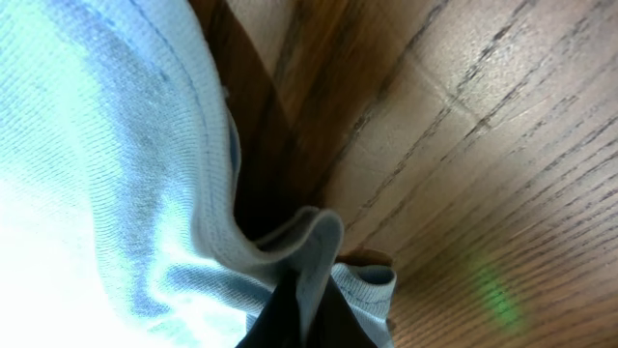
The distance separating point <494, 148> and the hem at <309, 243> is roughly 1.9 inches.
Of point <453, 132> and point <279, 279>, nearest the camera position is point <453, 132>.
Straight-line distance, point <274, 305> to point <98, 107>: 2.1 inches.
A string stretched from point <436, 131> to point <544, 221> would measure 1.6 inches.
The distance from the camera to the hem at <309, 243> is 3.1 inches.
